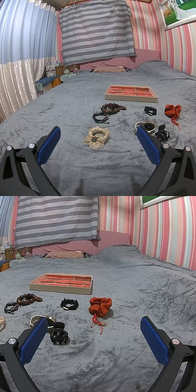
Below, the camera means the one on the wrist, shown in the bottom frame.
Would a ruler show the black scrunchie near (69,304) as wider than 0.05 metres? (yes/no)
yes
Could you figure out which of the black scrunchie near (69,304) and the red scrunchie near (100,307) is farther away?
black scrunchie
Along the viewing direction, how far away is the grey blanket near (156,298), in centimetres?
46.4
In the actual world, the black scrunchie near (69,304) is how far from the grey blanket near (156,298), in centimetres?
39.3
